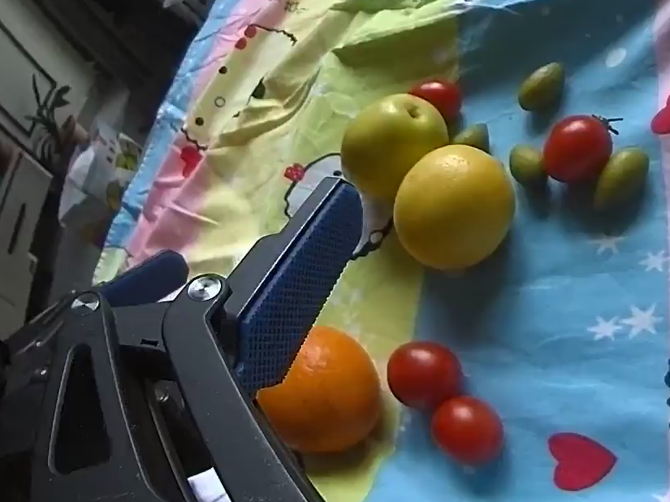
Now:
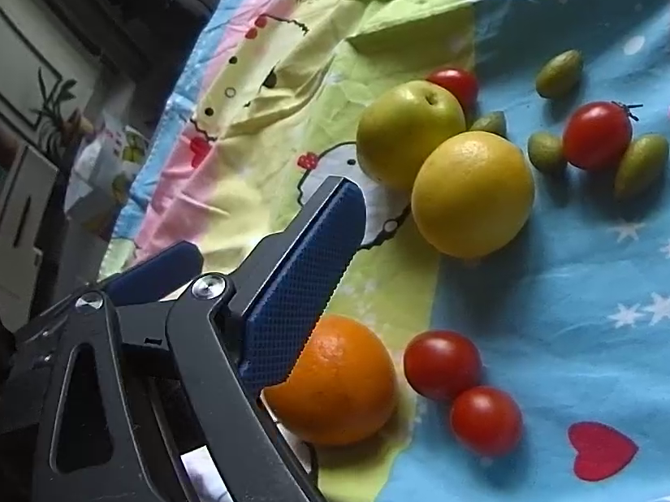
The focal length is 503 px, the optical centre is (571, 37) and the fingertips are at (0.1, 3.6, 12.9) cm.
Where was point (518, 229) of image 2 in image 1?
[499, 241]
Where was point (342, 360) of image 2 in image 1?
[326, 369]
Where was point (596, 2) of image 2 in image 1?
[578, 13]
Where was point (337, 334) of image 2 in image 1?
[322, 344]
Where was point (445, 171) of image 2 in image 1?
[426, 185]
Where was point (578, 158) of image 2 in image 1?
[558, 172]
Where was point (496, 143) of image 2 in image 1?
[476, 156]
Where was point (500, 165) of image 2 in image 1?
[481, 178]
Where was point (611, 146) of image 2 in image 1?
[591, 160]
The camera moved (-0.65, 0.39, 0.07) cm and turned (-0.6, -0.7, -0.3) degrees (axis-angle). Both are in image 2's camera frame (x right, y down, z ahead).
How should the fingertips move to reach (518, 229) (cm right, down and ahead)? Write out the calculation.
Match in image 1: (499, 241)
Lens distortion: too large to triangulate
Depth by eye: about 20.4 cm
Right of the camera: about -2.3 cm
Down from the camera: about 8.3 cm
Offset = (right, down, depth) - fingertips = (-2.3, 8.3, 20.4) - (0.1, 3.6, 12.9) = (-2.4, 4.7, 7.5) cm
Between the fingers? no
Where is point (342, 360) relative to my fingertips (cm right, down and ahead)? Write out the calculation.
Match in image 1: (326, 369)
Lens distortion: too large to triangulate
Depth by eye: about 15.4 cm
Right of the camera: about -9.1 cm
Down from the camera: about 12.9 cm
Offset = (right, down, depth) - fingertips = (-9.1, 12.9, 15.4) - (0.1, 3.6, 12.9) = (-9.2, 9.3, 2.5) cm
Between the fingers? no
